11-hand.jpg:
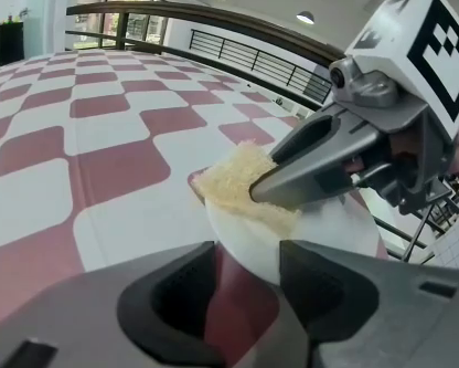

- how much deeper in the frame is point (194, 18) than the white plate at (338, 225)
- It's 0.388 meters farther away.
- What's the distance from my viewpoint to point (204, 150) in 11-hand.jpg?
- Somewhere near 0.189 meters.
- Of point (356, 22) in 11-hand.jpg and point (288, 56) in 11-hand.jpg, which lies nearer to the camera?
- Point (356, 22) in 11-hand.jpg is the nearer one.
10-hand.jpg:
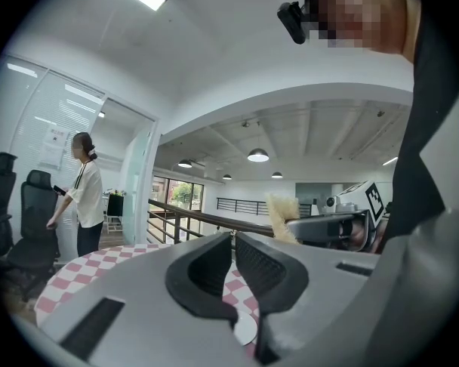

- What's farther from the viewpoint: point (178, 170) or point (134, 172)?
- Looks like point (178, 170).
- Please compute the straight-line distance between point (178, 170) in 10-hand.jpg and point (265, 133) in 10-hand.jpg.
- Best guess: 4.208 meters.
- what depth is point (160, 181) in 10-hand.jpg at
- About 5.078 meters from the camera.
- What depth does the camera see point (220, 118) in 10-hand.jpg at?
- Roughly 1.279 meters from the viewpoint.
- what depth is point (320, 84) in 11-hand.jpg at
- It's 4.675 meters away.
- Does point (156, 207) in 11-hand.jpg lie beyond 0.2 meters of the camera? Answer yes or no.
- no
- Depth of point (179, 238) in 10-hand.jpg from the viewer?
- Around 1.328 meters.
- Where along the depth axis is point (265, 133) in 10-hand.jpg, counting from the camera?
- Approximately 3.637 meters.
